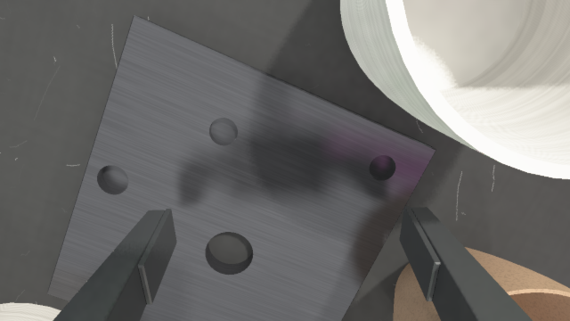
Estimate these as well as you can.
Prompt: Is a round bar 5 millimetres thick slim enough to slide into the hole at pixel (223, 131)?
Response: yep

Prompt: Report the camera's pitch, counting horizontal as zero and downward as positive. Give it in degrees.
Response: approx. 74°

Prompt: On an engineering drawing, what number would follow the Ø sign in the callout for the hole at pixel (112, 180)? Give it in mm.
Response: approx. 13 millimetres

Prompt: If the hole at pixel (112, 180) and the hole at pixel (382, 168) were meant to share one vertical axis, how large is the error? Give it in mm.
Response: approx. 110 millimetres

